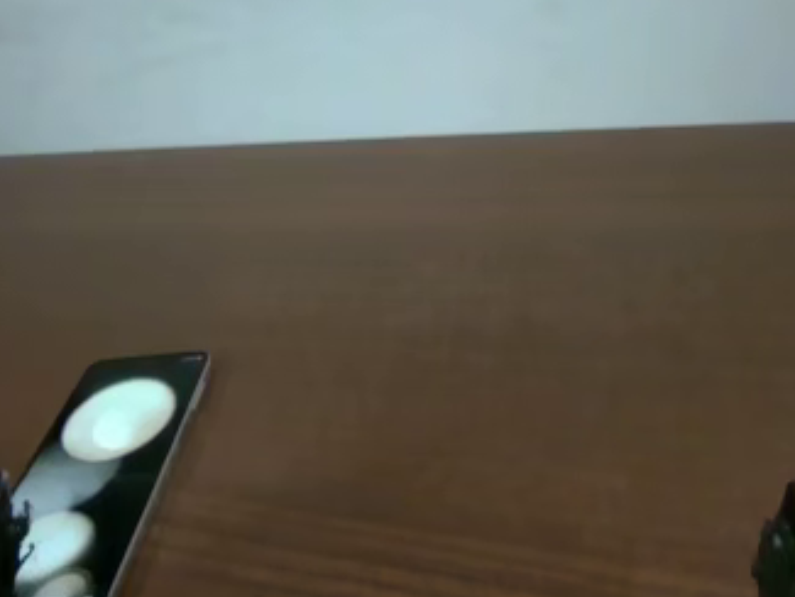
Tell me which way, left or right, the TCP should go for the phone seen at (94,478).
Left, that's it.
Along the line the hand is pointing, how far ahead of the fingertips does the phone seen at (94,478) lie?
About 0.206m along the axis.
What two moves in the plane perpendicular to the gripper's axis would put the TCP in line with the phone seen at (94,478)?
Move 0.140m to the left and 0.186m down.
